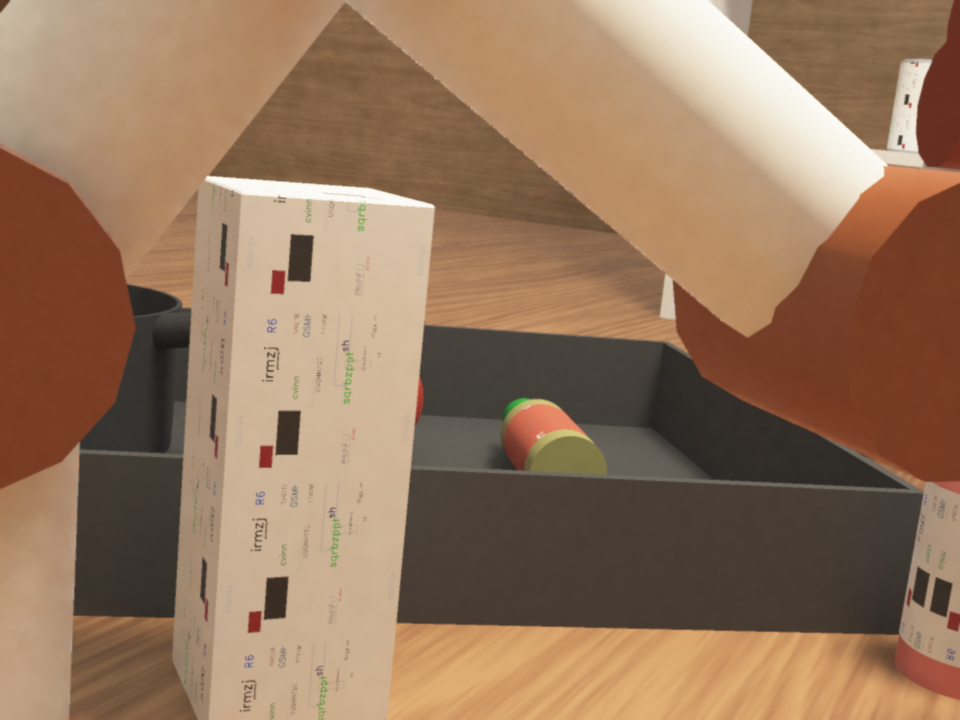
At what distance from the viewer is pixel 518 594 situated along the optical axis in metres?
0.57

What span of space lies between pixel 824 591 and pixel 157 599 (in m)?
0.32

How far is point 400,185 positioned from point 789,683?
2920 millimetres

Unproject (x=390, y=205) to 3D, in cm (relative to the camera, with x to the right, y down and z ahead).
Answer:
(-3.2, -5.4, 42.2)

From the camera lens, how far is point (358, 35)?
336.7 cm

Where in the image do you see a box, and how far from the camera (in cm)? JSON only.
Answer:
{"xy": [297, 447], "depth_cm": 42.7}

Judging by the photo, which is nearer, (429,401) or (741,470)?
(741,470)

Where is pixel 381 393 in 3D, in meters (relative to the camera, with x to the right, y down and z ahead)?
(-0.036, 0.012, 0.436)

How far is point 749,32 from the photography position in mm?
2874

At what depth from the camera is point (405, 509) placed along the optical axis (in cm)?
45.1

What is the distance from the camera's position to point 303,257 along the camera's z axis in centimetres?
41.3

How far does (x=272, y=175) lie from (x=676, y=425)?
2.81 meters

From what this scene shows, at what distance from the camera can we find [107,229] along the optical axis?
0.29 m

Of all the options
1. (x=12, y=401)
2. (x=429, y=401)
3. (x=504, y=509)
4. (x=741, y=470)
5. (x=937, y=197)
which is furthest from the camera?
(x=429, y=401)

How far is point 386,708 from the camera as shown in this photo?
18.34 inches

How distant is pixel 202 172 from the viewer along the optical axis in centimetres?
30.8

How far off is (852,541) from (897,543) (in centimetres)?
2.4
